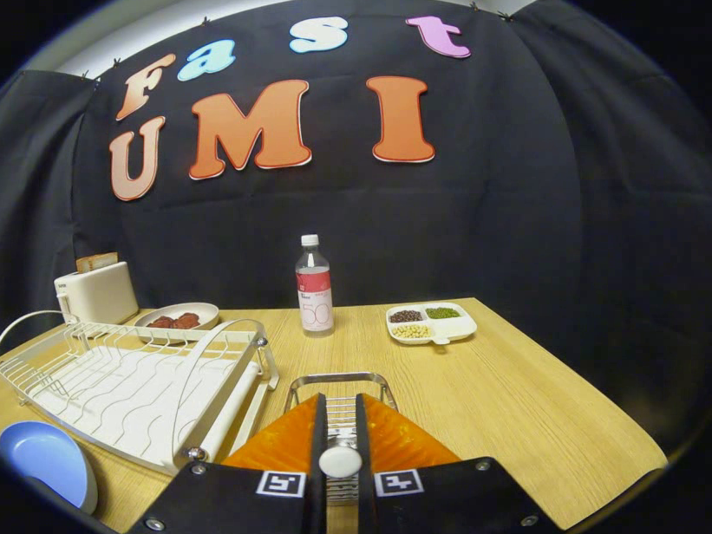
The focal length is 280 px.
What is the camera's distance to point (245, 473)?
0.191 feet

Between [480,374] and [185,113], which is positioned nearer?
[480,374]

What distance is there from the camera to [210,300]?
27.11 inches

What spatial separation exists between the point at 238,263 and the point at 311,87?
21.88 inches

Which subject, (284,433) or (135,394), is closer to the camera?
(284,433)

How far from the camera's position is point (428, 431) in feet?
0.70

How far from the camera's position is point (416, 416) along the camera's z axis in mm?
241

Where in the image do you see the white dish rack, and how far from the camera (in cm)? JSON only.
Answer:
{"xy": [131, 382], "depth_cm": 26.1}

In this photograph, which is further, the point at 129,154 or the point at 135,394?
the point at 129,154

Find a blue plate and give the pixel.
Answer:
(46, 462)

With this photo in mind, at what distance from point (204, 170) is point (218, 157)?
55 mm

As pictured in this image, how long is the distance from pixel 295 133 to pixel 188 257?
463 mm

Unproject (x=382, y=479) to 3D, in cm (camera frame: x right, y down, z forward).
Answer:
(0.9, 7.1, 6.0)

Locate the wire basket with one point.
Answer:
(339,381)

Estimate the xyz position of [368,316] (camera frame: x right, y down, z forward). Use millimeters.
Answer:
(25, 113, 554)

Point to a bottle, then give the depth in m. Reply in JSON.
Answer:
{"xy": [314, 287], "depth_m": 0.447}

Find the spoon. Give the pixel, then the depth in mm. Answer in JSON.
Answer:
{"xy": [340, 460], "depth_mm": 74}

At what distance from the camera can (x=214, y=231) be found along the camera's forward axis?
65.4cm

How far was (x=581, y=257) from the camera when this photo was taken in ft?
1.95

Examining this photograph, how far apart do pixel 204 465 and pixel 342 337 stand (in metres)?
0.41

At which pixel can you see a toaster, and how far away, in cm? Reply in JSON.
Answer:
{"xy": [96, 294], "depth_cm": 41.8}

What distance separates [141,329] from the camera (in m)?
0.32

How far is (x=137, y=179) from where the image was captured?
0.63 m
